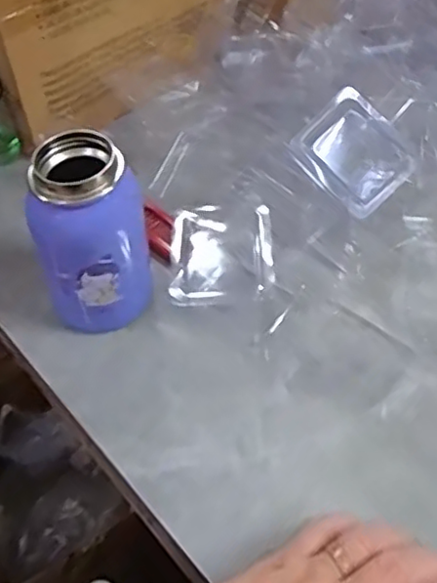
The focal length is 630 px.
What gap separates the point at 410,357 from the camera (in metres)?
0.474

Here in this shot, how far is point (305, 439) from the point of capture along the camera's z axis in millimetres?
445

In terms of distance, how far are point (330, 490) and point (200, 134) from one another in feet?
1.017

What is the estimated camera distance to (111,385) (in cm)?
47.9

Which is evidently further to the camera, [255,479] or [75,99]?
[75,99]

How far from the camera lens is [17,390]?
0.784 metres

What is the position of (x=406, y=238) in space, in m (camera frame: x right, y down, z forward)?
(0.159, -0.045, 0.530)

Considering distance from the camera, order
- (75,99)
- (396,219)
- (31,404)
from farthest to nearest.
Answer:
(31,404)
(75,99)
(396,219)

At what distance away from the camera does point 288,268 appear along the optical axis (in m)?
0.509

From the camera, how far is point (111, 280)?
0.448 metres

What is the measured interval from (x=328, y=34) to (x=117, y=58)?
8.76 inches

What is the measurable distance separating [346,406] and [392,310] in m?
0.087

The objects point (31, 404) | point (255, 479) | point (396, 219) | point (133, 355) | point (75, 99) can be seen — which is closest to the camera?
point (255, 479)

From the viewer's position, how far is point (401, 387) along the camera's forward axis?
462mm

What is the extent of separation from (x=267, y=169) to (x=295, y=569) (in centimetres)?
31.6

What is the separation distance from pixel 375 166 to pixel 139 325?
0.232 m

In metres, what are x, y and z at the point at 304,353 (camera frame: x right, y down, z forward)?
(0.064, 0.041, 0.482)

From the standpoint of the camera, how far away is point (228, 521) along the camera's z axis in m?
0.410

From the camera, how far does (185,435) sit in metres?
0.454

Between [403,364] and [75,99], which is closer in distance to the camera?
[403,364]

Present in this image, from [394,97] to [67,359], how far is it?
343 millimetres

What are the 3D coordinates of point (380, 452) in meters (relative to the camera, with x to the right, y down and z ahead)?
(0.105, 0.098, 0.436)

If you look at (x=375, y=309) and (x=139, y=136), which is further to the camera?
(x=139, y=136)
